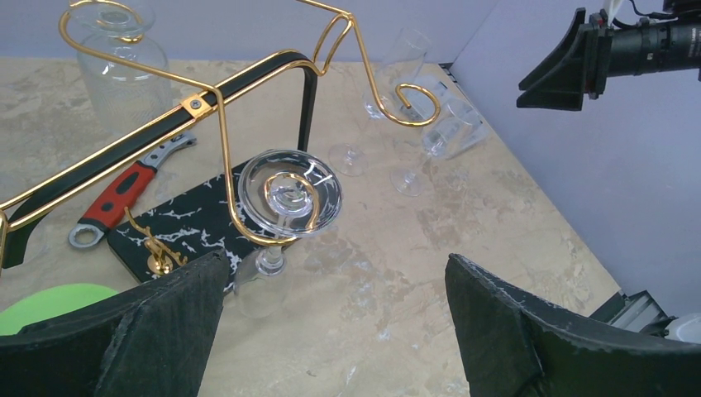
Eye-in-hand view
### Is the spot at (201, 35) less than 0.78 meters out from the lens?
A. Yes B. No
A

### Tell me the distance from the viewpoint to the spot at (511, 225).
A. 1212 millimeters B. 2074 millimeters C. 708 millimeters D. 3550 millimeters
C

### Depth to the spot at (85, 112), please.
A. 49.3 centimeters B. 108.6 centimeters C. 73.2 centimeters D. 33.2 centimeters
A

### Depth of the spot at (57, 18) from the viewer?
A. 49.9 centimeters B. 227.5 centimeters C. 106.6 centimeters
A

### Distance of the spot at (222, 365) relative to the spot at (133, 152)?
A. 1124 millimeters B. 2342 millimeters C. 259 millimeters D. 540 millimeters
C

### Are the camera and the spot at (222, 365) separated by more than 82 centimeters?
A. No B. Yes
A

